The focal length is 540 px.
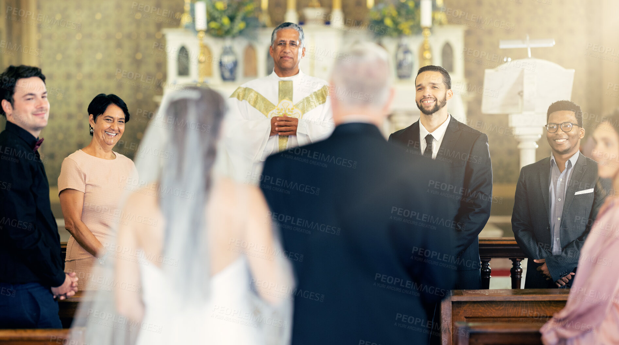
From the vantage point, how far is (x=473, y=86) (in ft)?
25.0

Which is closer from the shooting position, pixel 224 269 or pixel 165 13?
pixel 224 269

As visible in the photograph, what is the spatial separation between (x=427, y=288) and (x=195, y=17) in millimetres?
4725

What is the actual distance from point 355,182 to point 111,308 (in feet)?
3.08

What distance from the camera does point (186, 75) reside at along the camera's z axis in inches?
264

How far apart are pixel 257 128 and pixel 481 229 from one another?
158 centimetres

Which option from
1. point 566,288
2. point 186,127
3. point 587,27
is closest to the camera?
point 186,127

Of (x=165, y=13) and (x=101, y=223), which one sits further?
(x=165, y=13)

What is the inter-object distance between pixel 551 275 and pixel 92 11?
7.54 m

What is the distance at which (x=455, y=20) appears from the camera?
25.1ft

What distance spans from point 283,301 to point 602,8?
7.37 meters

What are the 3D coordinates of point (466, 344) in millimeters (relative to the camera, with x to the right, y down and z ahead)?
(610, 669, 2086)

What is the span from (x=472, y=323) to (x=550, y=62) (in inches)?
104

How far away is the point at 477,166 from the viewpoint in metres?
2.86

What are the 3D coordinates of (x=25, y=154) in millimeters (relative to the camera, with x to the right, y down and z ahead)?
(-1174, -75, 2219)

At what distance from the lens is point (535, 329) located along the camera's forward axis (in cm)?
205

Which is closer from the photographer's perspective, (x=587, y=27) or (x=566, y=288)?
(x=566, y=288)

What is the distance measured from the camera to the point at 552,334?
1.99 metres

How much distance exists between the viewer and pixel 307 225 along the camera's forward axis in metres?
1.63

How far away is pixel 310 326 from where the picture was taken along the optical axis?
171 cm

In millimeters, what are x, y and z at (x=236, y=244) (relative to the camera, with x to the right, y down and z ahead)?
(-225, 221, 1654)

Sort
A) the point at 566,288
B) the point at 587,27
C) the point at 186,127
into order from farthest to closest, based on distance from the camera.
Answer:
the point at 587,27
the point at 566,288
the point at 186,127

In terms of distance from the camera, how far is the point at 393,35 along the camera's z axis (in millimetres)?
6254
